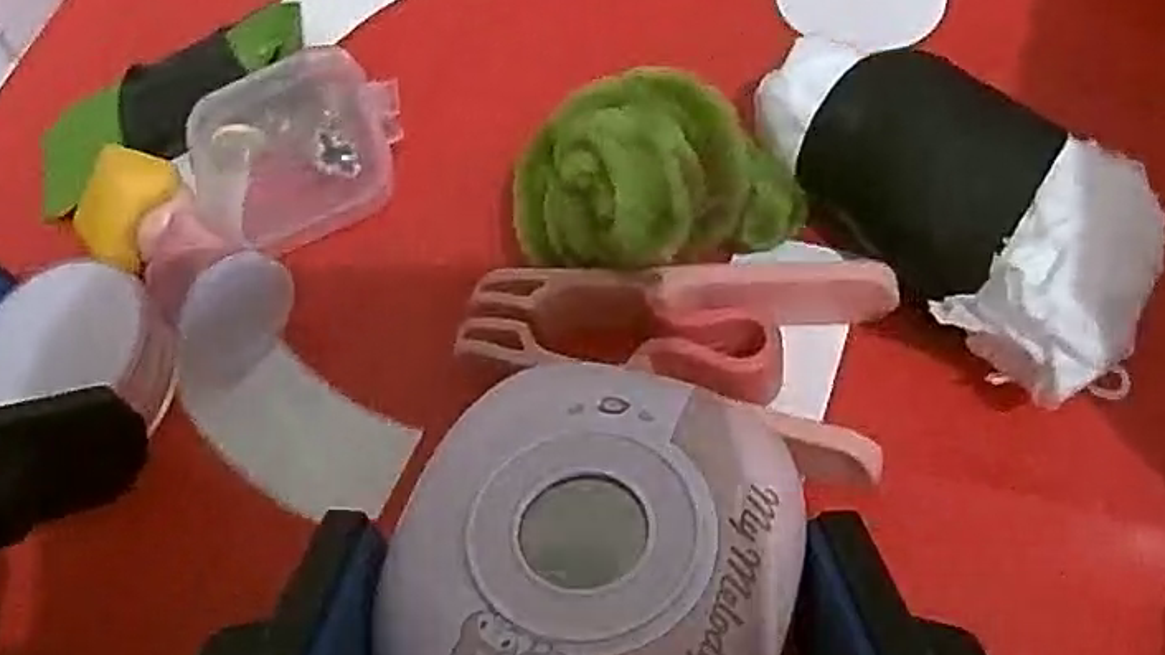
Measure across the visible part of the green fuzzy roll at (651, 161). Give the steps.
True size: about 2.9 cm
Opposite edges: (640, 68), (664, 266)
Size in pixels = sqrt((664 - 640)^2 + (266 - 68)^2) = 199 px
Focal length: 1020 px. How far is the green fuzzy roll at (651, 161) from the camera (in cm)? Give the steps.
Distance from the camera = focal length * true size / size in pixels = 1020 * 2.9 / 199 = 14.9 cm
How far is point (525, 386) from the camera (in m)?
0.12
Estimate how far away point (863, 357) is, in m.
0.14
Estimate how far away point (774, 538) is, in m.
0.10
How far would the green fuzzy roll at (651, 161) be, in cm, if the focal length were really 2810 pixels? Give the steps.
Distance from the camera = focal length * true size / size in pixels = 2810 * 2.9 / 199 = 40.9 cm
